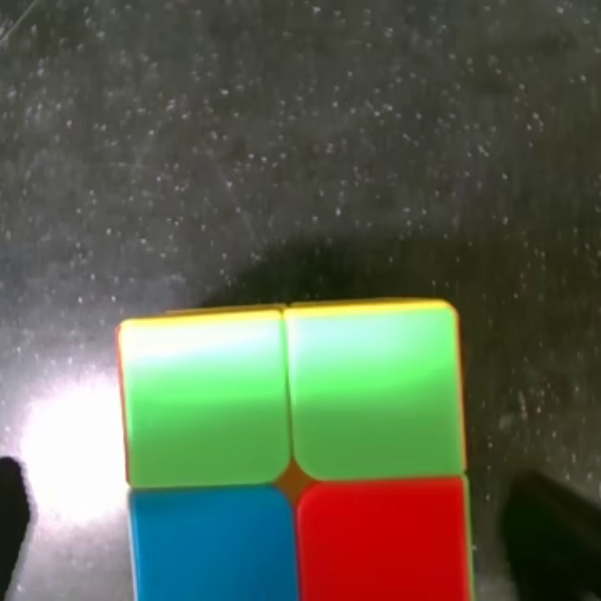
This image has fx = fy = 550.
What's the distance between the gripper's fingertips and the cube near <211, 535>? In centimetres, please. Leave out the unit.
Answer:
2.2
